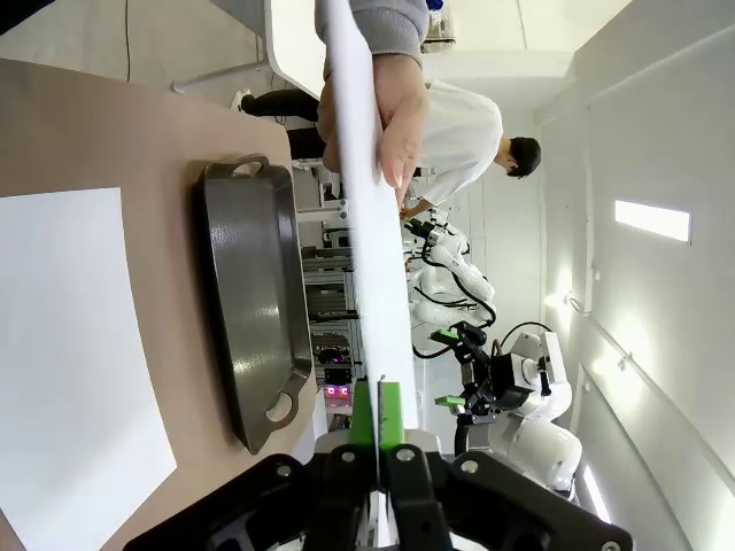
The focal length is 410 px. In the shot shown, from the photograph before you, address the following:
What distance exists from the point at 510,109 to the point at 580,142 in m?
1.324

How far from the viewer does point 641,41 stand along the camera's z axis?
7.399ft

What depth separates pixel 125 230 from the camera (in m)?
0.340

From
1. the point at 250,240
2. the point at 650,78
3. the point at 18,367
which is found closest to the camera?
the point at 18,367

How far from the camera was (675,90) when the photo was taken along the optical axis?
1.998 m

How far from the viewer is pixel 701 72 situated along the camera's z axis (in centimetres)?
167.0

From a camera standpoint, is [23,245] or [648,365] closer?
[23,245]

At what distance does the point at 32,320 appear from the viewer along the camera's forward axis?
22.9cm

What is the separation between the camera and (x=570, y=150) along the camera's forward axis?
4.041 metres

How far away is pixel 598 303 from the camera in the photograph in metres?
3.670

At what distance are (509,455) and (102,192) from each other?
0.682m

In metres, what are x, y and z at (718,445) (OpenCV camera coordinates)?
(2.074, 0.917, 1.745)

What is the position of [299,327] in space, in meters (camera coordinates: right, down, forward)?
(-0.140, 0.064, 0.765)

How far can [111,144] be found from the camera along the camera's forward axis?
1.021 ft

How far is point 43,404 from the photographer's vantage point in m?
0.230

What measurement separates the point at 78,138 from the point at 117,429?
10.16 inches

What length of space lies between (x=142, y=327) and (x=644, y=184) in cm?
337.6

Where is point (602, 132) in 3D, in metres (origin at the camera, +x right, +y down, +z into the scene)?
(2.121, -1.498, 3.243)

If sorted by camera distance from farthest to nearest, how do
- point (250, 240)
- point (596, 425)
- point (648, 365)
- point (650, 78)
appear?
point (596, 425)
point (648, 365)
point (650, 78)
point (250, 240)

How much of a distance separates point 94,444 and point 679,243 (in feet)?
10.097

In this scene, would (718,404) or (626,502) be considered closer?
(718,404)

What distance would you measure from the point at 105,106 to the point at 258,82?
2681 millimetres

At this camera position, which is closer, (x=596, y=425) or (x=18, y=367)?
(x=18, y=367)
